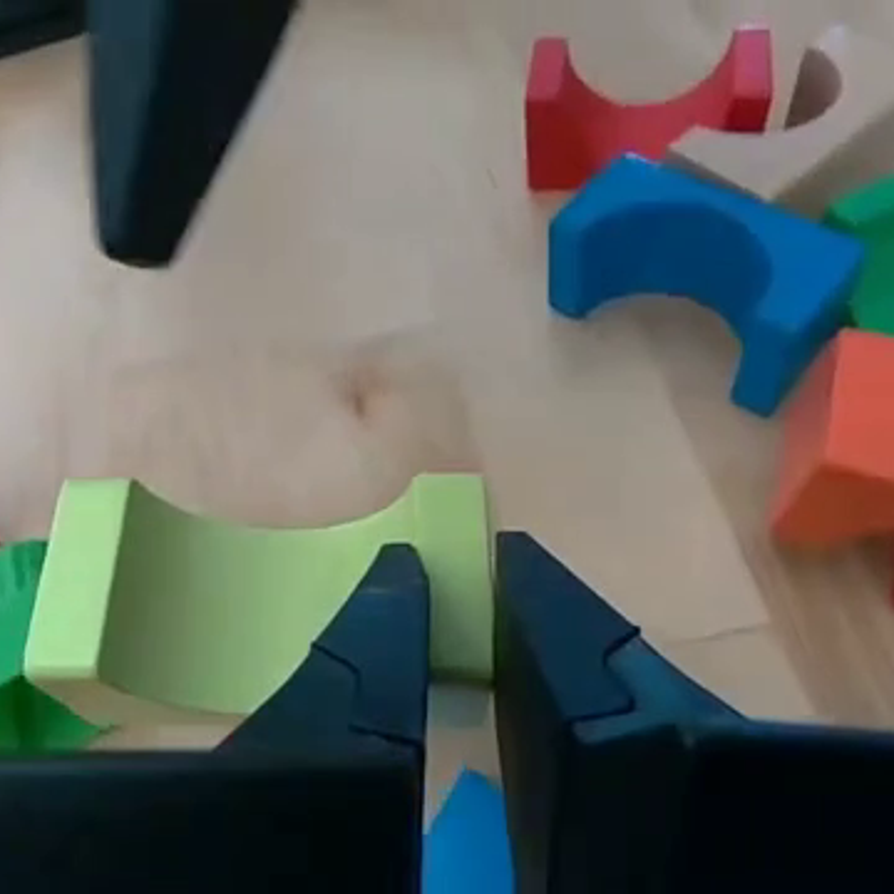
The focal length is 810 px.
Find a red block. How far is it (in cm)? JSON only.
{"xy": [587, 127], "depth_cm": 22.1}
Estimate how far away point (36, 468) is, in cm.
21.5
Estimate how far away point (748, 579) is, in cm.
16.1
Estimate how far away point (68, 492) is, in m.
0.116
